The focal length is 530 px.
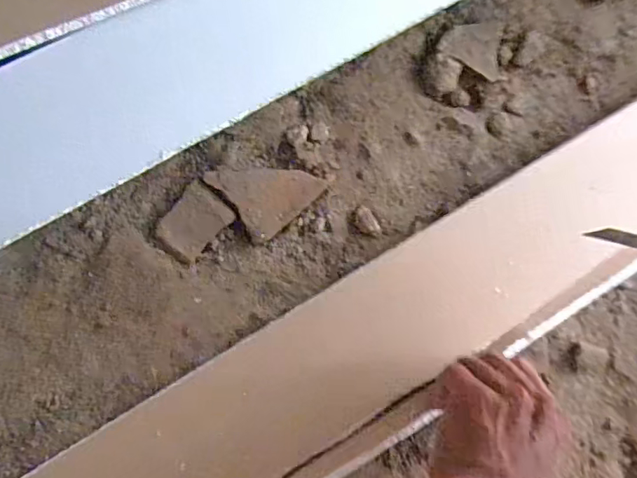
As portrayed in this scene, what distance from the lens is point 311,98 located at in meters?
0.428

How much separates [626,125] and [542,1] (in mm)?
126

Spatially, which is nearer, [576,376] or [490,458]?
[490,458]

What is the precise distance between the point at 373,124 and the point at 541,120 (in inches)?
5.79

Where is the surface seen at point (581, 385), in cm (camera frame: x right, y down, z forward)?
(22.7, 12.7, 47.0)

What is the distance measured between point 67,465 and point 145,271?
14.6 cm

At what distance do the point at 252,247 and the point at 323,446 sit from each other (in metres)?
0.159

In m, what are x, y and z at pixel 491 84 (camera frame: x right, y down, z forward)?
(0.145, -0.130, 0.452)

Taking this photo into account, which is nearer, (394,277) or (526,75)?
(394,277)

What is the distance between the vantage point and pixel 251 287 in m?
0.413

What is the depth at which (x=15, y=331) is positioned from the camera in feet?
1.208

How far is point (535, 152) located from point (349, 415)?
0.270 metres

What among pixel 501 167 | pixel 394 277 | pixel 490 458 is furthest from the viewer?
pixel 501 167

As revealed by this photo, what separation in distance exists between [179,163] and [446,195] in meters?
0.219

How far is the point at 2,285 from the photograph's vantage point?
0.367 m

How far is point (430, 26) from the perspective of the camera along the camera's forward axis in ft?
1.466

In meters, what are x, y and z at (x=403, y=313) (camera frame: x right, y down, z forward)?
(0.065, 0.057, 0.407)

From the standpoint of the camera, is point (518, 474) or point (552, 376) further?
point (552, 376)

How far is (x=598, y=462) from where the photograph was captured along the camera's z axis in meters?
0.470

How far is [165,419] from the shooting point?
0.374 meters

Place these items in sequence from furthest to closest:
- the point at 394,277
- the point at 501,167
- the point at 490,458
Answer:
the point at 501,167
the point at 394,277
the point at 490,458

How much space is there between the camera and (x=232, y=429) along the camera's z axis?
1.261ft

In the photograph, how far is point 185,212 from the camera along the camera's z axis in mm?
401
